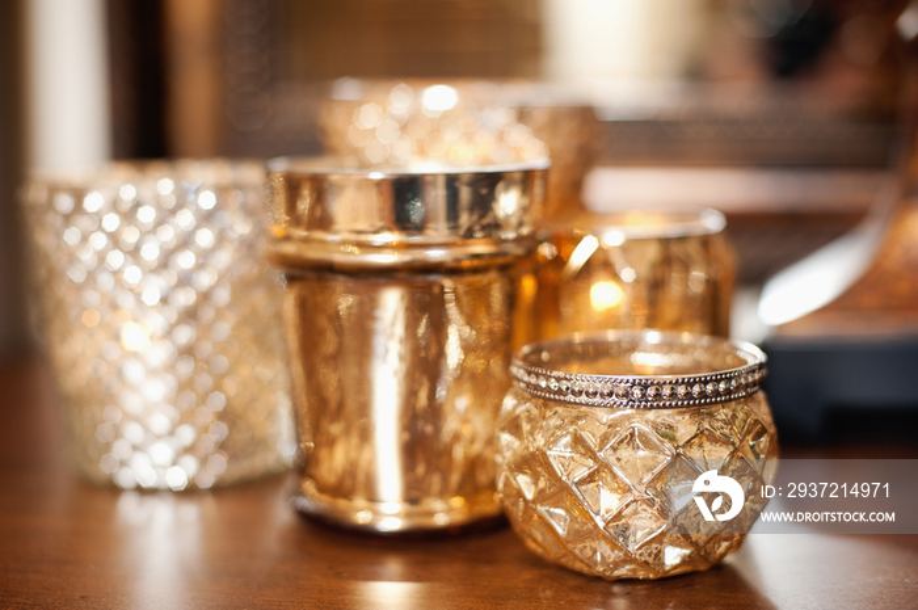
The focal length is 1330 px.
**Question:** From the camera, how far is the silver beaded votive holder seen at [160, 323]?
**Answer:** About 412 millimetres

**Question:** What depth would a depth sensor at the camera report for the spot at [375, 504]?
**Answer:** About 379 millimetres

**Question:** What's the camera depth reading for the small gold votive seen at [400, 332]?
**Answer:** About 366 millimetres

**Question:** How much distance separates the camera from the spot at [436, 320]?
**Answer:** About 366 millimetres

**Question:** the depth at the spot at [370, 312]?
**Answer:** About 366 millimetres

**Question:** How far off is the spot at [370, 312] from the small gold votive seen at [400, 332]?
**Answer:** About 10 millimetres

